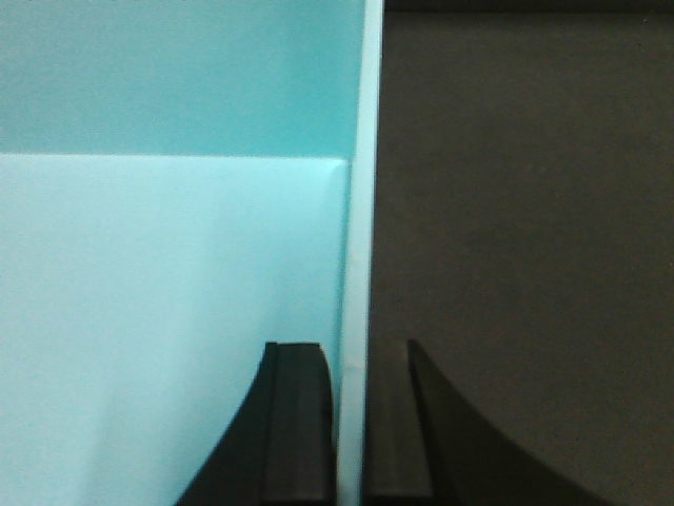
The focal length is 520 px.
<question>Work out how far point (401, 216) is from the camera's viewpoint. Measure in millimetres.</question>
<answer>It's about 556 millimetres away.</answer>
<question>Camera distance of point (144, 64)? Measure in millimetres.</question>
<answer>It's 227 millimetres away.</answer>
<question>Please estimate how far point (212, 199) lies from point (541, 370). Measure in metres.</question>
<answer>I'd say 0.341 metres.</answer>
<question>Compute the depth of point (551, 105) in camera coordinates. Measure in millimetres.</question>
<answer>The depth is 687 millimetres.</answer>
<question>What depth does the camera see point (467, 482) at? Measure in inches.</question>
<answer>Depth: 2.9 inches.</answer>
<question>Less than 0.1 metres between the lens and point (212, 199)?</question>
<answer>Nope</answer>
